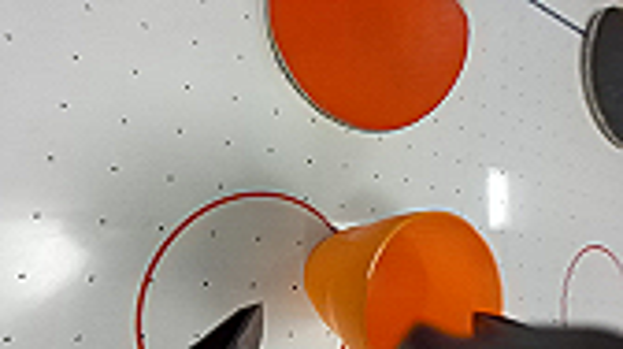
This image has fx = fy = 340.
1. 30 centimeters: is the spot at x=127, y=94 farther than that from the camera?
no
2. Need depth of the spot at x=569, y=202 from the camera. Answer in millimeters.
321 millimeters
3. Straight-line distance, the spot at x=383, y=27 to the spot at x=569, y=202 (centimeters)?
25.0 centimeters
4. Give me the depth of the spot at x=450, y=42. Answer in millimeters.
260 millimeters
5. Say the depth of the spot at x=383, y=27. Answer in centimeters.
23.6 centimeters
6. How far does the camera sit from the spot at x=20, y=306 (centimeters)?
14.3 centimeters
